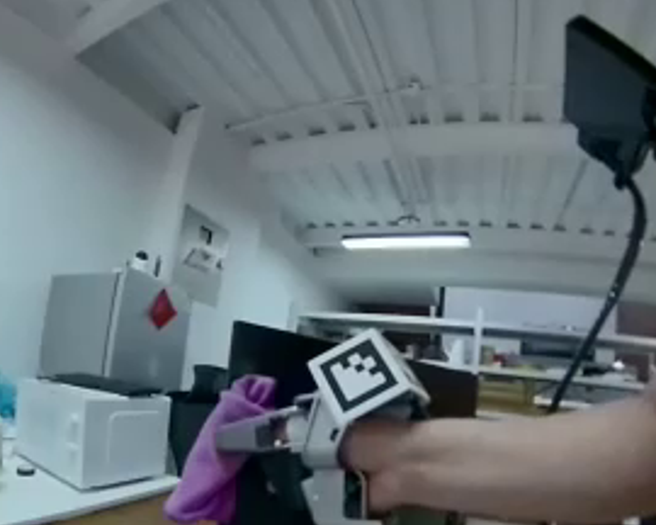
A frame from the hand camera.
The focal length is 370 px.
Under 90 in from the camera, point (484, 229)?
Nope

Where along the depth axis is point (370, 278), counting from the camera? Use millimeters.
4083 mm

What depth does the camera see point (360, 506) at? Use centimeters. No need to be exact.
25 cm

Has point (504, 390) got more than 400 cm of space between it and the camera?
Nope

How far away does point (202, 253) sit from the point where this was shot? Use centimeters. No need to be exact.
236 cm

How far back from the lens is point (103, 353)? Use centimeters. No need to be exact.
131 cm

